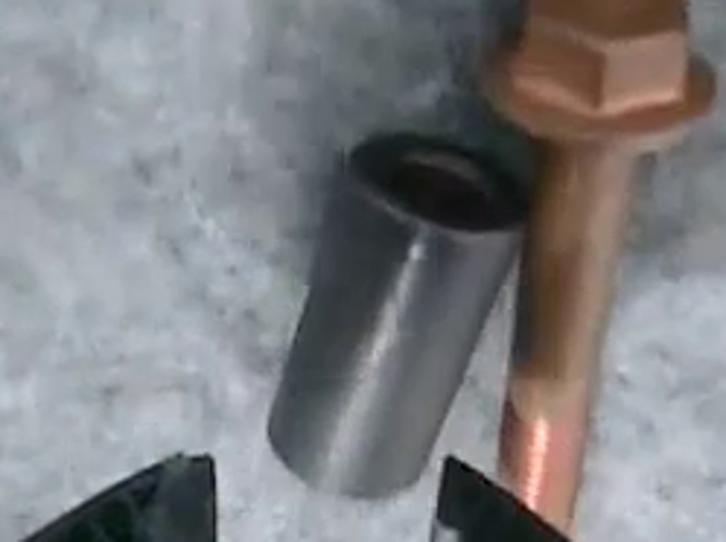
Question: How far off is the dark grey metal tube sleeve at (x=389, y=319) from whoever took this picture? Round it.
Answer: It's 0.13 metres away.

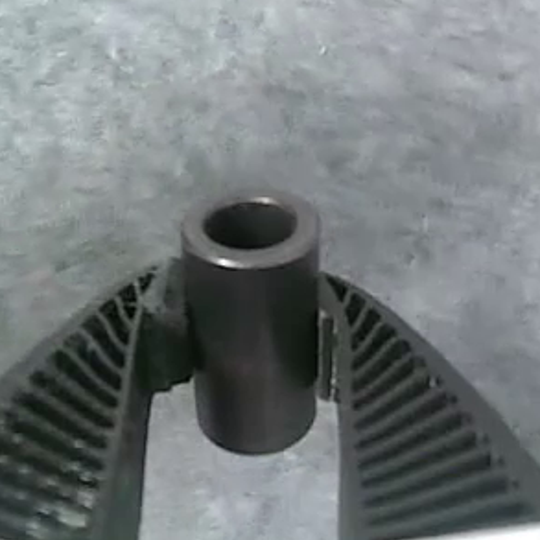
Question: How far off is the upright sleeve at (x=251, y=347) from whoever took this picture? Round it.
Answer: It's 0.12 metres away.

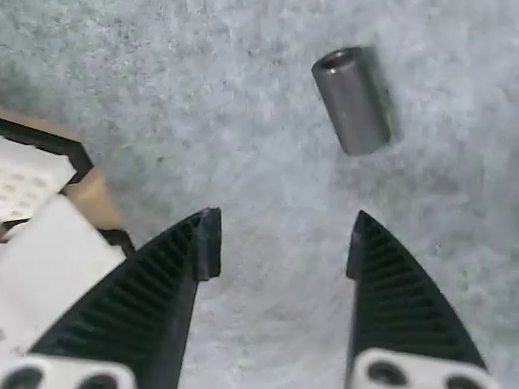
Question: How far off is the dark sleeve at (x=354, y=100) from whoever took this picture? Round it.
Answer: It's 0.15 metres away.

